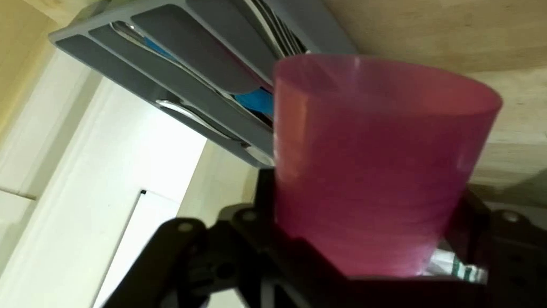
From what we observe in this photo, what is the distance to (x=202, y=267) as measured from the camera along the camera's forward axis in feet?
0.369

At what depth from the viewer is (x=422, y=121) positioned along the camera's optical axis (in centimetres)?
10.4

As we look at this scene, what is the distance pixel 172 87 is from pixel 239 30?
0.135 m

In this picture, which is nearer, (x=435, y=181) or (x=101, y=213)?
(x=435, y=181)

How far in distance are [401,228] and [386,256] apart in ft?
0.042

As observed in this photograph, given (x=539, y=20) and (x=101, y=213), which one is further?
(x=101, y=213)

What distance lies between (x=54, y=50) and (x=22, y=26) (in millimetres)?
790

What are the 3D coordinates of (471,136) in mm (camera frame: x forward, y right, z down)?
(111, 57, -5)

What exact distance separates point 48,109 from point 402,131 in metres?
1.718

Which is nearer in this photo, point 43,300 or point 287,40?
point 287,40

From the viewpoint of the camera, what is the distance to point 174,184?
6.277ft

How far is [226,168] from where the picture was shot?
927 mm

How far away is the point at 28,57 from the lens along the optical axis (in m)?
2.146

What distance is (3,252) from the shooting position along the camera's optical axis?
148.2cm

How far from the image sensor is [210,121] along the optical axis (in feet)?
1.417

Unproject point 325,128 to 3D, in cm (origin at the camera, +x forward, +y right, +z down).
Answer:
(11.2, 1.5, -0.7)

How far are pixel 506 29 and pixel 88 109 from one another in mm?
1665

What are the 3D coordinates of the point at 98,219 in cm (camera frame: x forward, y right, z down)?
(168.4, -74.3, 27.7)

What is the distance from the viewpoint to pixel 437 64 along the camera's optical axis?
0.274m

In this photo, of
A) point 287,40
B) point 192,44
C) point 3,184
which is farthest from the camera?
point 3,184

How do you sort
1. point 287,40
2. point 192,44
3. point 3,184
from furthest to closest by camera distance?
point 3,184
point 192,44
point 287,40

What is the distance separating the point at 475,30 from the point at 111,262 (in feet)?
5.944

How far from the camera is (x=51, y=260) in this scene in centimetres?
157.2
